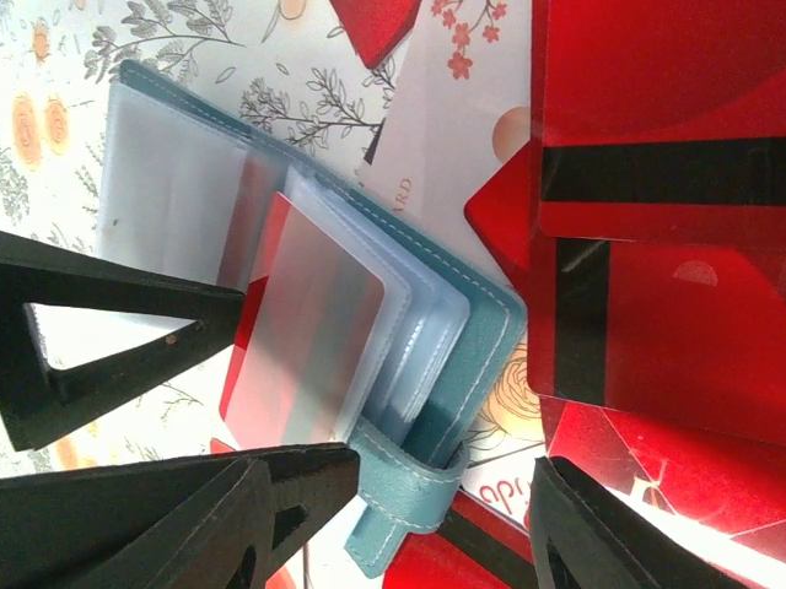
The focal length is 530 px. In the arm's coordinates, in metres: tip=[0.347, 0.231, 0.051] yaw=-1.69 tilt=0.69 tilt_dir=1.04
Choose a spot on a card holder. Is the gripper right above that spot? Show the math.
Card holder: at (403, 487)
Where the gripper would land: (513, 413)
Error right in the picture ≈ -0.019 m
Error up in the picture ≈ -0.018 m
Picture right, in the arm's axes = (cos(yaw), sin(yaw)) = (cos(-1.69), sin(-1.69)) = (-0.119, -0.993)
Picture up, in the arm's axes = (-sin(yaw), cos(yaw)) = (0.993, -0.119)
Move = error right · picture right + error up · picture up = -0.019 · (-0.119, -0.993) + (-0.018) · (0.993, -0.119) = (-0.016, 0.021) m
Goal = tip + move = (0.347, 0.231) + (-0.016, 0.021) = (0.331, 0.252) m
Distance to move = √((-0.016)² + 0.021²) = 0.026 m
Lined up (within 0.02 m)? 0.026 ≥ 0.02, so no
